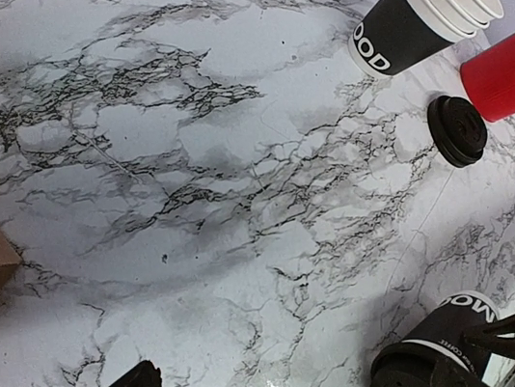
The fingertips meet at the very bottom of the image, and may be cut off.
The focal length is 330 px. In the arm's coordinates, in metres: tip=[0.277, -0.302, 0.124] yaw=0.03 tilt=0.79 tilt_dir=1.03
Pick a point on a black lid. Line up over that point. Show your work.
Black lid: at (456, 124)
Spot straight below the gripper: (208, 331)
Offset right in the picture: about 0.258 m
Offset up in the picture: about 0.193 m
Picture right, in the arm's axes = (cos(yaw), sin(yaw)) = (cos(0.03), sin(0.03)) = (1.000, 0.030)
Picture up, in the arm's axes = (-sin(yaw), cos(yaw)) = (-0.030, 1.000)
Move = offset right * picture right + offset up * picture up = 0.258 * (1.000, 0.030) + 0.193 * (-0.030, 1.000) = (0.252, 0.201) m
Target = tip + move = (0.277, -0.302) + (0.252, 0.201) = (0.529, -0.101) m
Distance to move = sqrt(0.252^2 + 0.201^2) = 0.322 m
Lined up to begin with (within 0.02 m)? 0.322 >= 0.02, so no
